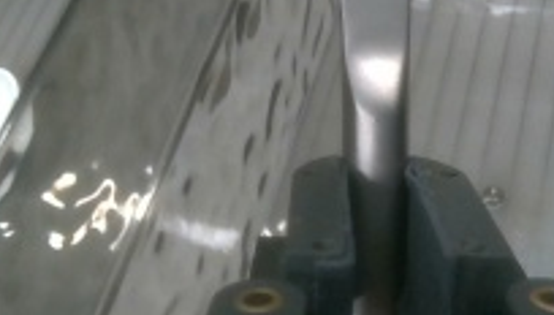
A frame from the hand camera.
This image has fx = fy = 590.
Question: Please report the distance between the lens and the point at (17,20). I need it in cm. Digits only.
Answer: 28.6

Question: Which is nearest the camera out of the point at (158,77) and the point at (107,25)?
Answer: point at (107,25)

Question: How far off is the point at (495,71) from whoever took this picture in cm? Digits only.
Answer: 21.6

Question: What's the distance to the point at (66,256) from the camera position in cm? Digits only.
Answer: 19.1

Question: Give me the range from the camera to the point at (93,90). I need it in cm. Digits only.
Answer: 18.8

Question: The point at (264,66) — depth in cm? Digits only.
Answer: 24.3

Question: If you measured straight from the point at (66,256) to the point at (93,90) with a ruler, what would you get in cm? Digits only.
Answer: 5.3

